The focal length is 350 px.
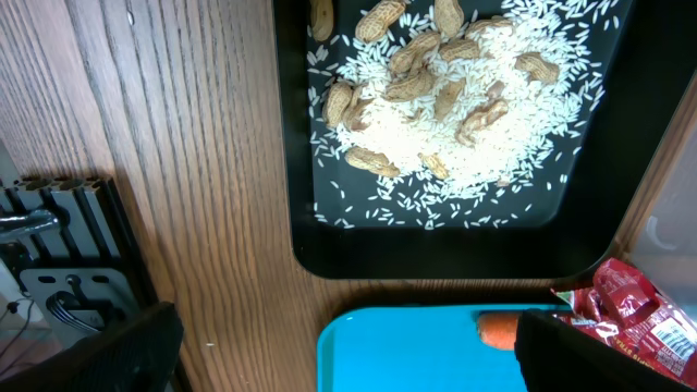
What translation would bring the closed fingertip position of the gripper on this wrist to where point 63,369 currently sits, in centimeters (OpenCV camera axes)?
(-4.7, -0.4, -3.6)

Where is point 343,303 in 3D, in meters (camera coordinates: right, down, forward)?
(-0.005, 0.086, 0.286)

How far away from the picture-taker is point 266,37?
0.609ft

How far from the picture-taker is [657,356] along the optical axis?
23.8cm

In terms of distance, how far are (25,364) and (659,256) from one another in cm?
223.9

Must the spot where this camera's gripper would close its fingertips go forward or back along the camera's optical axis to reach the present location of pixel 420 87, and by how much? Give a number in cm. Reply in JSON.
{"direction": "forward", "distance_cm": 8.2}

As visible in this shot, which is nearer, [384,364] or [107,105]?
[107,105]

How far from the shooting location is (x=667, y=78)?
16.6 cm

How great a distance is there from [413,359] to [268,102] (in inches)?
10.04

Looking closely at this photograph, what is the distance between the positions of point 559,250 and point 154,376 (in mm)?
233

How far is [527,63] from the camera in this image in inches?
7.20

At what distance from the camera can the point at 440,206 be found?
0.236 meters

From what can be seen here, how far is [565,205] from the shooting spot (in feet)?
0.762

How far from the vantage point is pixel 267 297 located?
282 mm

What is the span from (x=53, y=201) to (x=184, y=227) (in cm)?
7.5

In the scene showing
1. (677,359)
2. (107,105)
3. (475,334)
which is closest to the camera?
(107,105)

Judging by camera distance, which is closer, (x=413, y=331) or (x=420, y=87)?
(x=420, y=87)

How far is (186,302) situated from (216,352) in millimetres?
65

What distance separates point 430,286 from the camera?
27.9 centimetres

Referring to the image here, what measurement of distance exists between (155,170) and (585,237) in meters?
0.274

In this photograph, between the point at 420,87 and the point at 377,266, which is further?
the point at 377,266

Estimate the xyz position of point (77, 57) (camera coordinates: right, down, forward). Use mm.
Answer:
(-147, -75, 189)

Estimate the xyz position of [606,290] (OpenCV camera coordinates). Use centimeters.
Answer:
(16.8, 6.1, 23.0)

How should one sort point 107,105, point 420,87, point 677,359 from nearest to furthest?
point 420,87 → point 107,105 → point 677,359

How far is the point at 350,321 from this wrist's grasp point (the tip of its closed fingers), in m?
0.209

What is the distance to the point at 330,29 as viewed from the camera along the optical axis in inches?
6.99

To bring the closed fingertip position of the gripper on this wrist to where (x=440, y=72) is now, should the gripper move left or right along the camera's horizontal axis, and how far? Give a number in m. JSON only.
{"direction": "right", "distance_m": 0.047}
